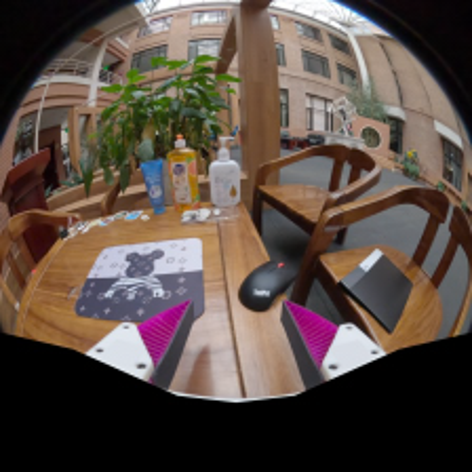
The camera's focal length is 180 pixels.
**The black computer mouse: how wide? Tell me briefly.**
My estimate is 4.8 centimeters.

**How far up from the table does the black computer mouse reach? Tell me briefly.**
It's 2.9 centimeters tall.

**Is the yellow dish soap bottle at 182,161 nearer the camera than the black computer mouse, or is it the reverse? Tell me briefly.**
It's the black computer mouse.

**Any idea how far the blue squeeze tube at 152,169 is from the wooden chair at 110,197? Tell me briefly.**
Around 57.5 centimeters.

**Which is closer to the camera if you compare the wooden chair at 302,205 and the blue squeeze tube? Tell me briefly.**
The blue squeeze tube, by the look of it.

